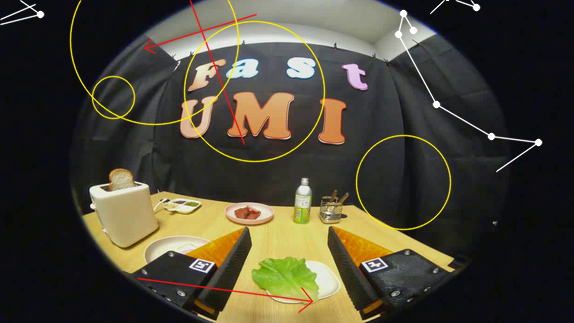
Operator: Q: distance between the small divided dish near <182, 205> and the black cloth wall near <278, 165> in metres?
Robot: Approx. 0.550 meters.
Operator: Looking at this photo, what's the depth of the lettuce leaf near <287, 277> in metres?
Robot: Approx. 0.203 meters.
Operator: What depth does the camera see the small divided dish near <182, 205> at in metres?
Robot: Approx. 0.529 meters.
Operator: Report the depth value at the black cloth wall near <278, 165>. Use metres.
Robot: Approx. 0.840 meters.
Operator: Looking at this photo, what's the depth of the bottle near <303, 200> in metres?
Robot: Approx. 0.523 meters.
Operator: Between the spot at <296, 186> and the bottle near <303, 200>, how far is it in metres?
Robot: Approx. 0.317 meters.
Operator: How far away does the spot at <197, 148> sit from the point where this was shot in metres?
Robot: Approx. 0.863 meters.
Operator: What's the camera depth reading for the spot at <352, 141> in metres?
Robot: Approx. 0.810 meters.
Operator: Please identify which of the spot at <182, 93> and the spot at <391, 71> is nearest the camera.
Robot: The spot at <391, 71>.
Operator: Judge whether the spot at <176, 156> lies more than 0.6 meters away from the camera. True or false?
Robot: True.
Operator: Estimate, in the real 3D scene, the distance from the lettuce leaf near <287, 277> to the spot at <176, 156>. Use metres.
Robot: Approx. 1.077 meters.
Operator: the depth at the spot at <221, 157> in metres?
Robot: Approx. 0.853 meters.
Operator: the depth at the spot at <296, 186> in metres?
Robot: Approx. 0.840 meters.
